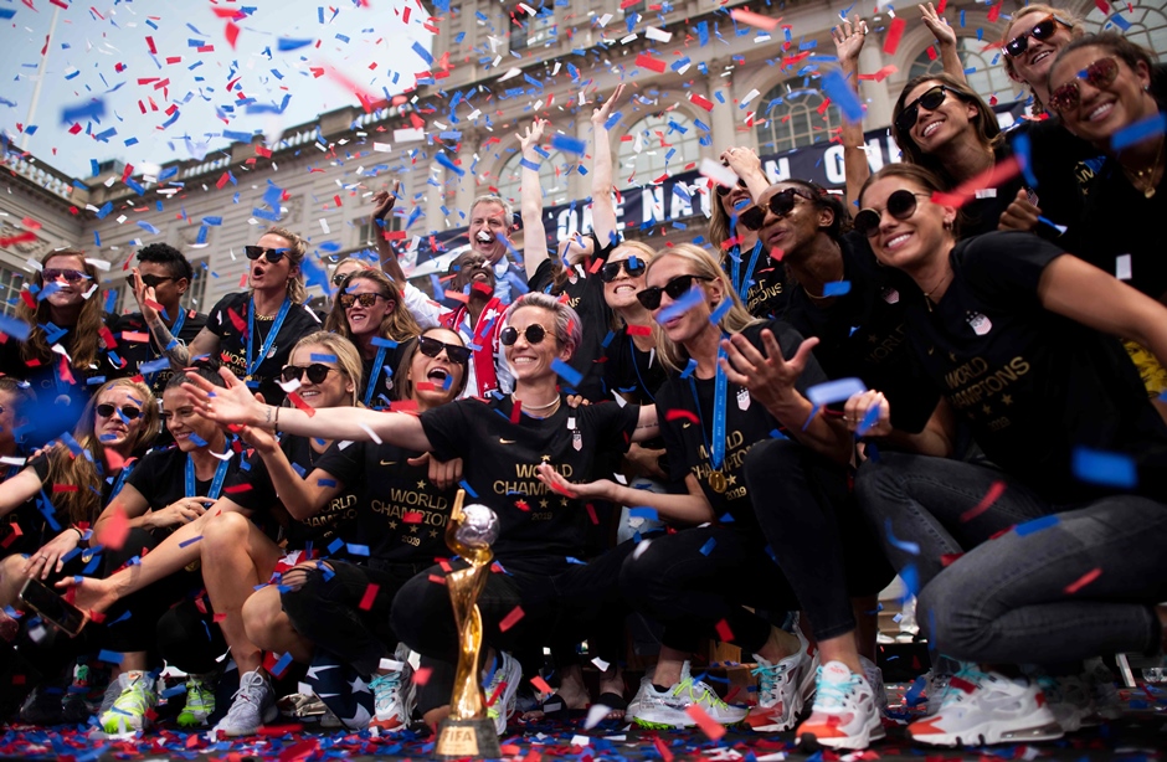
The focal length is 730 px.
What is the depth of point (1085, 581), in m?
2.025
